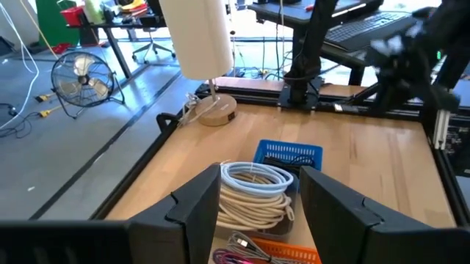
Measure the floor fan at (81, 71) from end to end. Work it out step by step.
True size ≈ 56.7 cm
Edge pixels: (75, 52), (92, 106)
Size in pixels = √((92 - 75)² + (106 - 52)²) = 57 px
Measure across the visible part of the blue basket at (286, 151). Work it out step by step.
True size ≈ 15.6 cm
Edge pixels: (256, 150), (321, 158)
Size in pixels = √((321 - 256)² + (158 - 150)²) = 65 px
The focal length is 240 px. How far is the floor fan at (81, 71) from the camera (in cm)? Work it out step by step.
Depth = focal length · true size / size in pixels = 240 · 56.7 / 57 = 238.7 cm
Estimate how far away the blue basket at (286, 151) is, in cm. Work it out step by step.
Depth = focal length · true size / size in pixels = 240 · 15.6 / 65 = 57.6 cm
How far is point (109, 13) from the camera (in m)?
2.28
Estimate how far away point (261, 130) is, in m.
0.73
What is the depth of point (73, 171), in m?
1.90
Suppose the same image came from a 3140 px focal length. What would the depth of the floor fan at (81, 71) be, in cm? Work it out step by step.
Depth = focal length · true size / size in pixels = 3140 · 56.7 / 57 = 3123.5 cm
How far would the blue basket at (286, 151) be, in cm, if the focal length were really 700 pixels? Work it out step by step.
Depth = focal length · true size / size in pixels = 700 · 15.6 / 65 = 168.0 cm
